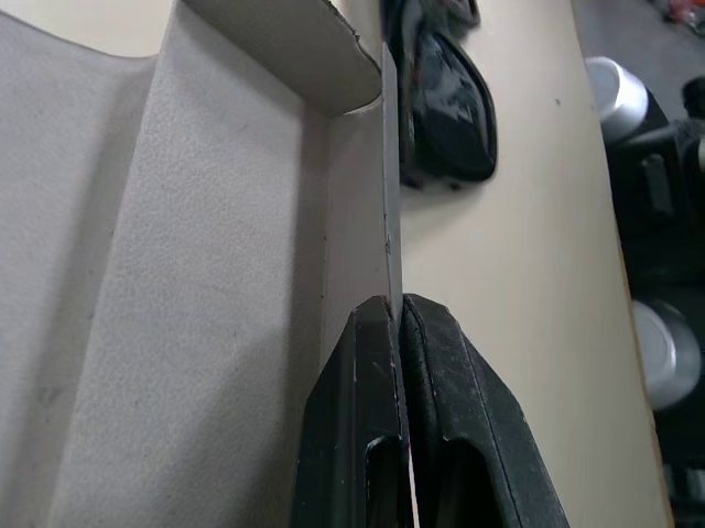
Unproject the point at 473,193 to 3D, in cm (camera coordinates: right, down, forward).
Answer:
(4.1, -2.6, 15.5)

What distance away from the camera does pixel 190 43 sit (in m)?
0.114

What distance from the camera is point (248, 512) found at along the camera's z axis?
0.277 feet

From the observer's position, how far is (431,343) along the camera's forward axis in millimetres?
72

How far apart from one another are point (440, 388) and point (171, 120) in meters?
0.088

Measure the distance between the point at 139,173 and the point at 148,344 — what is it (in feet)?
0.125

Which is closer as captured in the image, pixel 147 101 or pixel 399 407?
pixel 399 407

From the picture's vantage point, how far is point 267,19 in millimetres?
120

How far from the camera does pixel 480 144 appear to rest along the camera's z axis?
162 mm

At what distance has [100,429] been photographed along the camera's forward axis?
3.04 inches

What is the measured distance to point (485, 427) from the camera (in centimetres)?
6.0

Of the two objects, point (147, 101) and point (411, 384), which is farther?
point (147, 101)

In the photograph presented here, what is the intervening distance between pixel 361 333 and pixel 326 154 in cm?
8.2

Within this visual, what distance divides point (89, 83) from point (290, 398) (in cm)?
8.9

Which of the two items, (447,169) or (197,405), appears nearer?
(197,405)

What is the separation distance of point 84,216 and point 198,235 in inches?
0.98

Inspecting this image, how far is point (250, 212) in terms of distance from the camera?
11.2cm

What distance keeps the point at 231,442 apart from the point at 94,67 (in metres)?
0.095

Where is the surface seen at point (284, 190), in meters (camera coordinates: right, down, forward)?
(-0.020, -0.021, 0.123)

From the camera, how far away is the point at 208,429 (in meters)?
0.087

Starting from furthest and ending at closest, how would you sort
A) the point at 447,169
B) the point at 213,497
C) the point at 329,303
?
1. the point at 447,169
2. the point at 329,303
3. the point at 213,497

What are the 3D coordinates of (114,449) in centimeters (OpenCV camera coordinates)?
(-4.4, 3.3, 7.7)

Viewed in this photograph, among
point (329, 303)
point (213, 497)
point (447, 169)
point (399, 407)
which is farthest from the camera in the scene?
point (447, 169)
